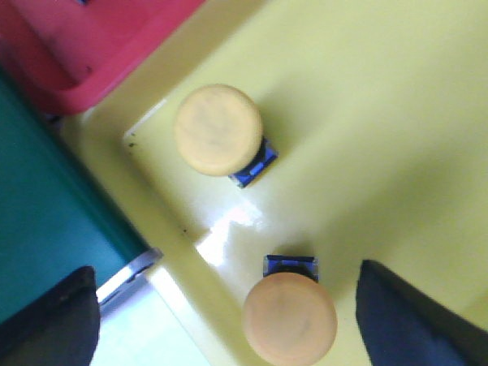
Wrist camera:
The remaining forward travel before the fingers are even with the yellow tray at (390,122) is 12.8 cm.
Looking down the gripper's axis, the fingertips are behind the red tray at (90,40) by 18.0 cm.
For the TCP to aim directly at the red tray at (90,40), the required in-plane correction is 9.2 cm left and 6.7 cm up.
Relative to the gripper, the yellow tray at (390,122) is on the right.
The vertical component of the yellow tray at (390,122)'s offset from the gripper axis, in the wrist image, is 2.4 cm up.
